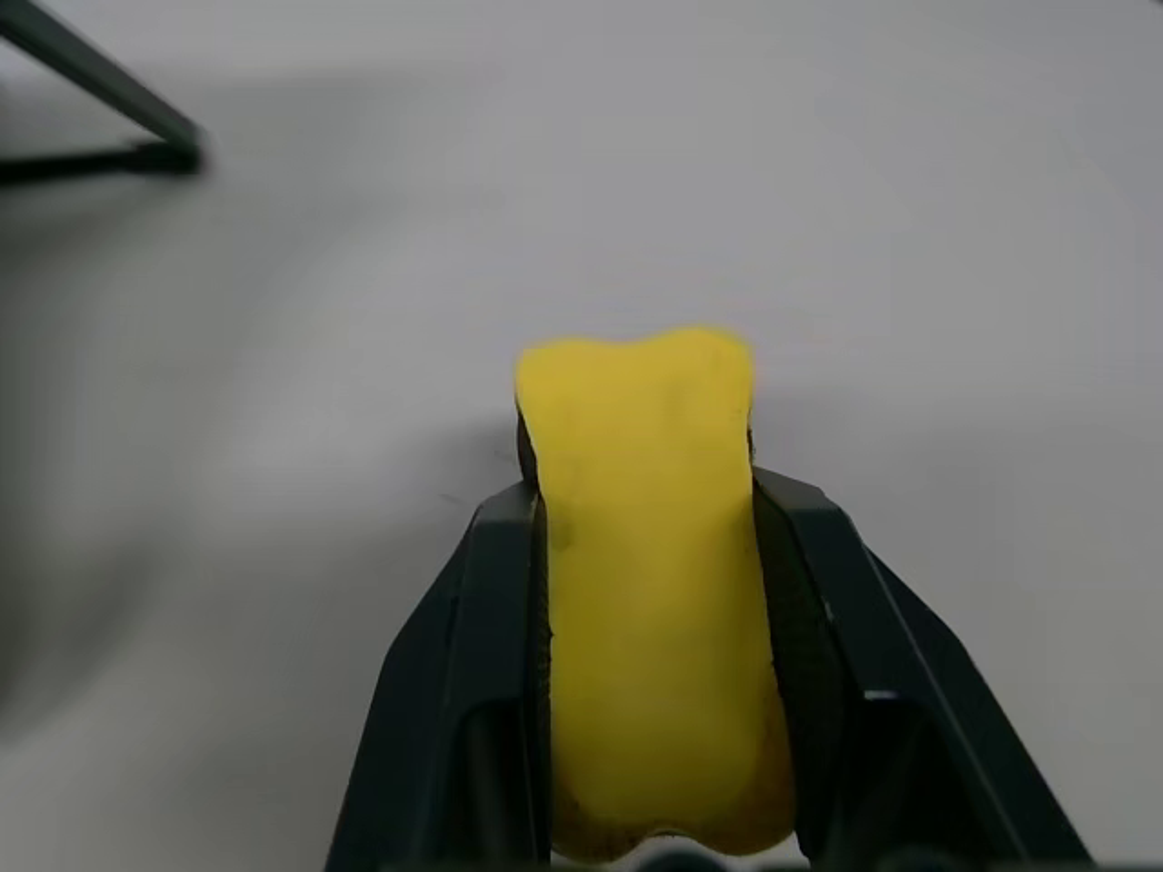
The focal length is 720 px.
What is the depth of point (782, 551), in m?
0.078
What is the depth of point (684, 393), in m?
0.099
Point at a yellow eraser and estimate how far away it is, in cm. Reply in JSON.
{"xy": [646, 582], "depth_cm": 8.3}
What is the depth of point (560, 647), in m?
0.080
